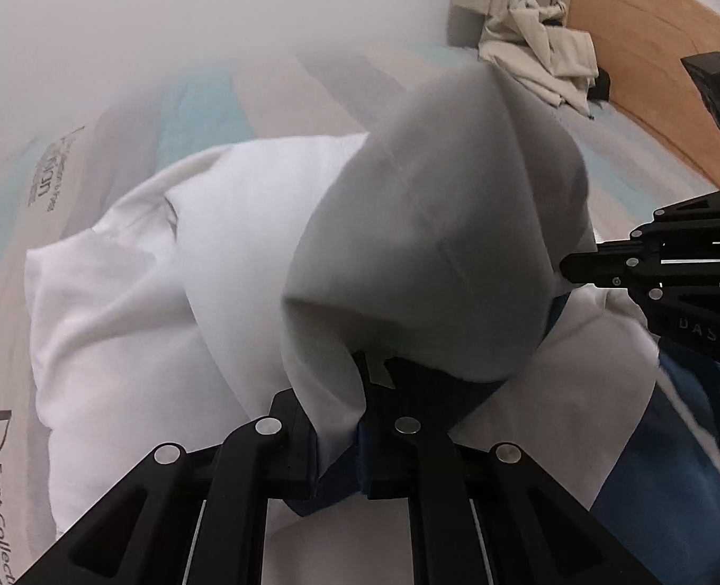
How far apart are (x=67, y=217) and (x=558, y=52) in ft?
3.51

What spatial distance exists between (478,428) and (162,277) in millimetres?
177

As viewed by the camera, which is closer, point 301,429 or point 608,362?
point 301,429

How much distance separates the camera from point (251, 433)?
0.07m

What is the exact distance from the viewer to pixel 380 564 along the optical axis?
0.10m

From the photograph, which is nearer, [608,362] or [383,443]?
[383,443]

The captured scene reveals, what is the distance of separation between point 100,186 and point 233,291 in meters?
0.36

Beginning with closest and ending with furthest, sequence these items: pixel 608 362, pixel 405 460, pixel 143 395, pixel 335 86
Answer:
pixel 405 460
pixel 143 395
pixel 608 362
pixel 335 86

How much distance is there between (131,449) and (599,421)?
9.42 inches

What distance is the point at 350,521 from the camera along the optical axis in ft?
0.36

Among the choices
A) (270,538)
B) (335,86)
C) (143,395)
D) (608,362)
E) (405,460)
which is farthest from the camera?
(335,86)

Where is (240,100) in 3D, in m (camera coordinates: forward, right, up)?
(0.426, -0.185, 0.305)

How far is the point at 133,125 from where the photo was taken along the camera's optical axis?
39.3cm

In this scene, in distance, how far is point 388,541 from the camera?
0.11m

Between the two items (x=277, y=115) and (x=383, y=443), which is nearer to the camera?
(x=383, y=443)

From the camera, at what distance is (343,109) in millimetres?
412

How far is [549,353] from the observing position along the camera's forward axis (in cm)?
16.2

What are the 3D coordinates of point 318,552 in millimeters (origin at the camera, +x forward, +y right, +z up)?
(100, -15, -106)

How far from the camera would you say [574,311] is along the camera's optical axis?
0.583 feet

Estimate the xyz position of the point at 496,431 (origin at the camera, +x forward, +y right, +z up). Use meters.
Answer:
(0.137, 0.067, -0.067)

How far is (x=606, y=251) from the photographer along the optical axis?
0.389 ft

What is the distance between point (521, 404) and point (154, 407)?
0.18m
